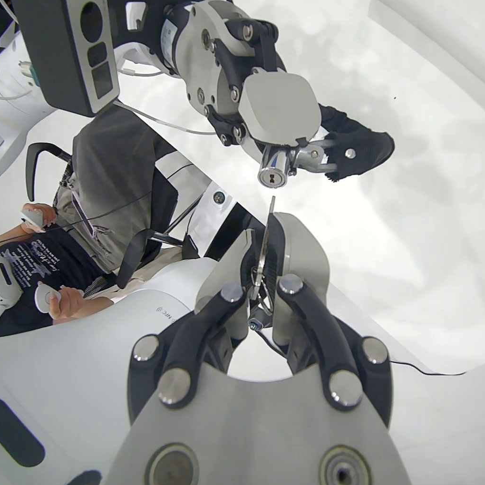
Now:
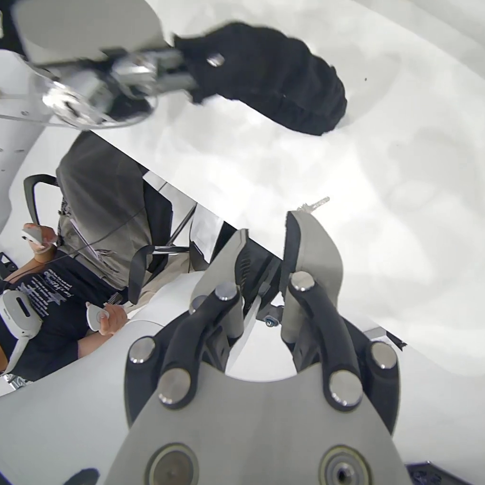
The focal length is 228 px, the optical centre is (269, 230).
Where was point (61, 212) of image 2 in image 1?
[62, 184]
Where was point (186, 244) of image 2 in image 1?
[181, 237]
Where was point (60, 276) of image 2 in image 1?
[48, 248]
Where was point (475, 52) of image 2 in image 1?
[480, 90]
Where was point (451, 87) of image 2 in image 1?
[459, 114]
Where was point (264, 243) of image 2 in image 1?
hidden
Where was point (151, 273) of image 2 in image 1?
[141, 261]
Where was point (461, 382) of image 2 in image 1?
[428, 406]
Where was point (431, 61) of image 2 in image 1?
[446, 92]
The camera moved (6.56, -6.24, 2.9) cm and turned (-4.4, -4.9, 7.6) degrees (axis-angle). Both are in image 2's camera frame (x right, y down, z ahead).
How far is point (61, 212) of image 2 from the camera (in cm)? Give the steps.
In image 1: (62, 184)
Lens distortion: too large to triangulate
Estimated depth ≈ 75.6 cm
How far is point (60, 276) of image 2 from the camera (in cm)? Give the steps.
In image 1: (48, 248)
Lens distortion: too large to triangulate
Estimated depth ≈ 72.0 cm
